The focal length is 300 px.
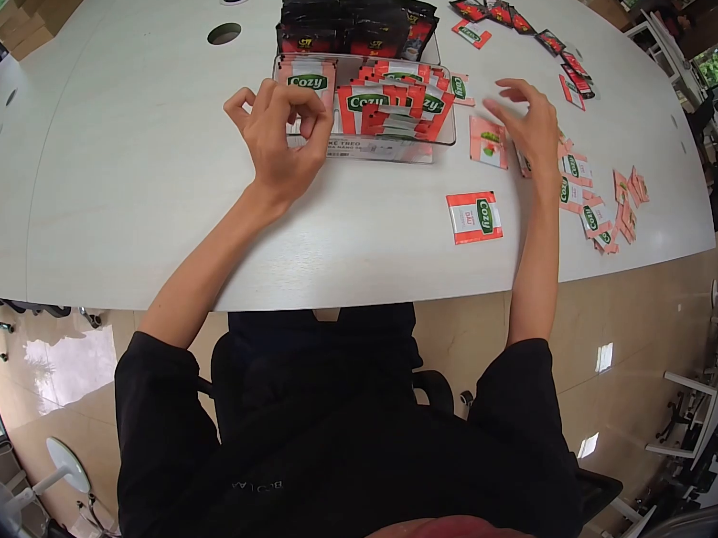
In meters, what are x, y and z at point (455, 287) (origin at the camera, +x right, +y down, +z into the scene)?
(0.122, 0.024, 0.360)

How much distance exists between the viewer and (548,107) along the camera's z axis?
0.927 ft

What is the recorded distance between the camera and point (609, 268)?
0.409 metres

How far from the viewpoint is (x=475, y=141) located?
1.207ft

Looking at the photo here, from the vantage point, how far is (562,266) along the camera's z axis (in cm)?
40.5

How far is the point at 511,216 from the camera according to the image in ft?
1.231

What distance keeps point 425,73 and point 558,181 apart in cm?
22.1

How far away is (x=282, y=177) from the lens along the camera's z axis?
24.8cm

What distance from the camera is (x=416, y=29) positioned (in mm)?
301

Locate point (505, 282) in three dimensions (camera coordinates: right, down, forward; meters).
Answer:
(0.202, 0.021, 0.371)

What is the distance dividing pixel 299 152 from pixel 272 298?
172mm

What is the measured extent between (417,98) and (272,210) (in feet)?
0.661

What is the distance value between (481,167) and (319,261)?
0.259 m

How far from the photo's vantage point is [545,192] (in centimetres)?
30.7

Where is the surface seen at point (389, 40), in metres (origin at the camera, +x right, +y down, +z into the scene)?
(0.036, -0.272, 0.273)

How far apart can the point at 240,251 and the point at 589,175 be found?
1.889 feet

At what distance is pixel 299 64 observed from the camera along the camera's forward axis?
268mm
